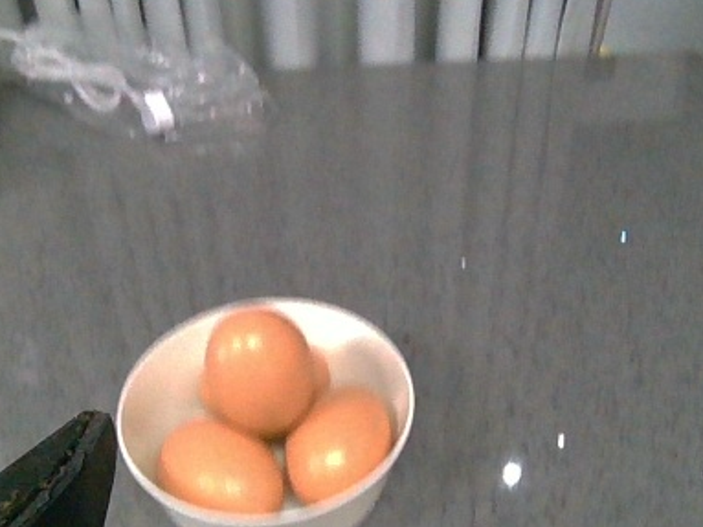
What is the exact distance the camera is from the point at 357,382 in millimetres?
332

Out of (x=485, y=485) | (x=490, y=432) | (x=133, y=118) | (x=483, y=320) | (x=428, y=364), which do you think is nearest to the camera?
(x=485, y=485)

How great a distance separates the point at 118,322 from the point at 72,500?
33.8 cm

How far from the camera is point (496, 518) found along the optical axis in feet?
1.004

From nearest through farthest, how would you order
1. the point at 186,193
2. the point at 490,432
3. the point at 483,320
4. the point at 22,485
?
the point at 22,485 → the point at 490,432 → the point at 483,320 → the point at 186,193

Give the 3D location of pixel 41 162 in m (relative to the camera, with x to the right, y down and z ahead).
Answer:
(-0.241, -0.079, 0.564)

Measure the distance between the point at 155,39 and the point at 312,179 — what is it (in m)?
0.242

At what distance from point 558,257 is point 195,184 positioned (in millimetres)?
263

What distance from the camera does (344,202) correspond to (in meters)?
0.518

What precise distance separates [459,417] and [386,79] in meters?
0.430

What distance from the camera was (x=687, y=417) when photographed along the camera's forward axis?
0.353m

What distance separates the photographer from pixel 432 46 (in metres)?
0.761

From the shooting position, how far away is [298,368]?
0.927 ft

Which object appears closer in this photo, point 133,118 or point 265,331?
point 265,331

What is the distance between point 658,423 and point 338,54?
532 millimetres

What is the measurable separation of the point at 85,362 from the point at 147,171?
0.212 metres

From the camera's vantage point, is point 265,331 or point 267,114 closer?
point 265,331

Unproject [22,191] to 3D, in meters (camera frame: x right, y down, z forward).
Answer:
(-0.239, -0.052, 0.528)

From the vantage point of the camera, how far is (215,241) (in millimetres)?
478

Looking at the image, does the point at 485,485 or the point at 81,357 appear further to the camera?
the point at 81,357

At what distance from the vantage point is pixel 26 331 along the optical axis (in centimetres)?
40.3

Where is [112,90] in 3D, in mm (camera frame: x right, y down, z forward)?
(-205, -148, 625)

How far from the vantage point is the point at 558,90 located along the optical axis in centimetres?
67.9
